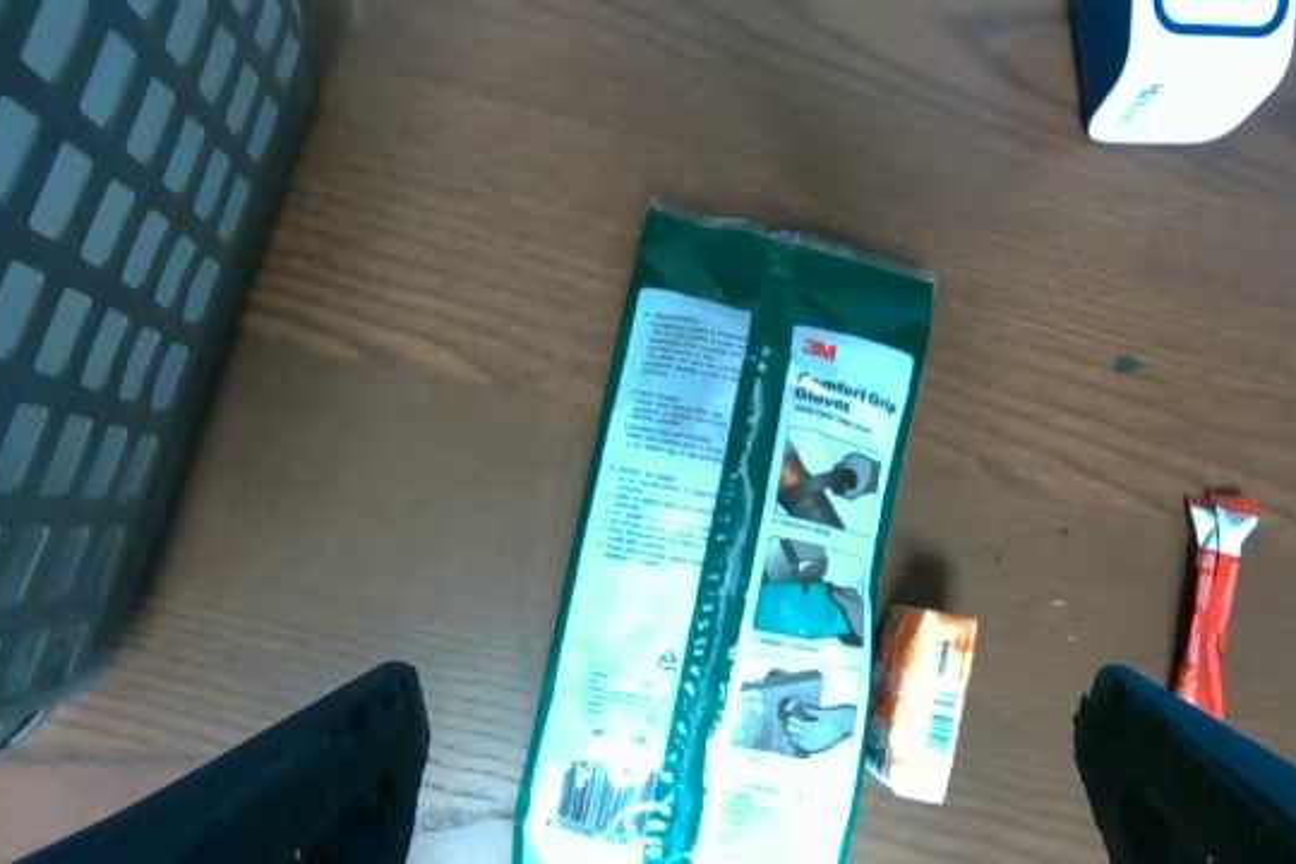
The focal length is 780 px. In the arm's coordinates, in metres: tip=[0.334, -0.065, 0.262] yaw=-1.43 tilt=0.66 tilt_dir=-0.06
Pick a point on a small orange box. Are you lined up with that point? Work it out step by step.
Small orange box: at (925, 656)
Where the gripper would land if lowered straight down: (657, 619)
Error right in the image ~ 0.110 m
Error up in the image ~ -0.015 m
Image right, in the arm's axes = (cos(yaw), sin(yaw)) = (cos(-1.43), sin(-1.43)) = (0.140, -0.990)
Image up, in the arm's axes = (-sin(yaw), cos(yaw)) = (0.990, 0.140)
Move = error right * image right + error up * image up = 0.110 * (0.140, -0.990) + (-0.015) * (0.990, 0.140) = (0.001, -0.111) m
Target = tip + move = (0.334, -0.065) + (0.001, -0.111) = (0.335, -0.176) m
Length of the move = sqrt(0.001**2 + (-0.111)**2) = 0.111 m
Lined up (within 0.02 m)? 0.111 >= 0.02, so no
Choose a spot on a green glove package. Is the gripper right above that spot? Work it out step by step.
Green glove package: at (697, 752)
Where the gripper would land if lowered straight down: (657, 619)
Error right in the image ~ 0.018 m
Error up in the image ~ -0.052 m
Image right, in the arm's axes = (cos(yaw), sin(yaw)) = (cos(-1.43), sin(-1.43)) = (0.140, -0.990)
Image up, in the arm's axes = (-sin(yaw), cos(yaw)) = (0.990, 0.140)
Move = error right * image right + error up * image up = 0.018 * (0.140, -0.990) + (-0.052) * (0.990, 0.140) = (-0.049, -0.025) m
Target = tip + move = (0.334, -0.065) + (-0.049, -0.025) = (0.285, -0.090) m
Length of the move = sqrt((-0.049)**2 + (-0.025)**2) = 0.055 m
Lined up (within 0.02 m)? 0.055 >= 0.02, so no
